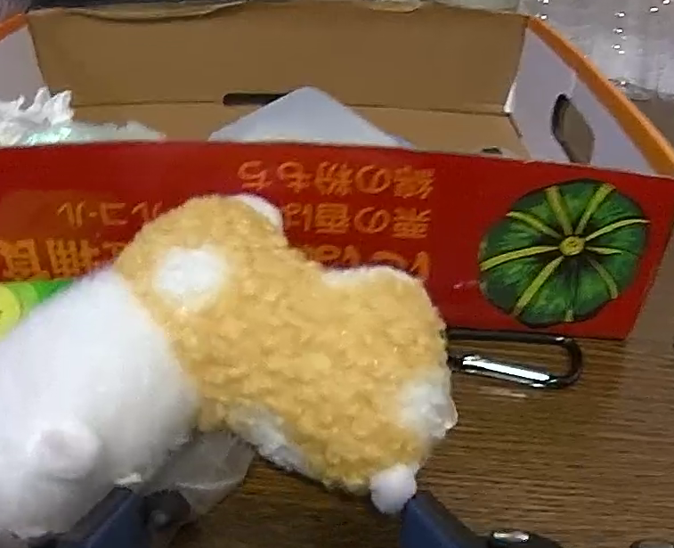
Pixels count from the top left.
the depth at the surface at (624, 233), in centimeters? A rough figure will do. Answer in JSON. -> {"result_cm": 21}
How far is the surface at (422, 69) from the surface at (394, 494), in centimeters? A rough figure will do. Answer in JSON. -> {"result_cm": 32}
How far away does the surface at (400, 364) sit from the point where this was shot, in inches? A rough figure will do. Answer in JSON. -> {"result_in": 6}
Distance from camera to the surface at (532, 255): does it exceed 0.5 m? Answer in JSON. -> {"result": false}
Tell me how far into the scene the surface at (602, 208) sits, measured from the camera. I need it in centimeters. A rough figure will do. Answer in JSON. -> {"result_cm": 20}
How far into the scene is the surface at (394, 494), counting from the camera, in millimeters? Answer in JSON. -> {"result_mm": 135}
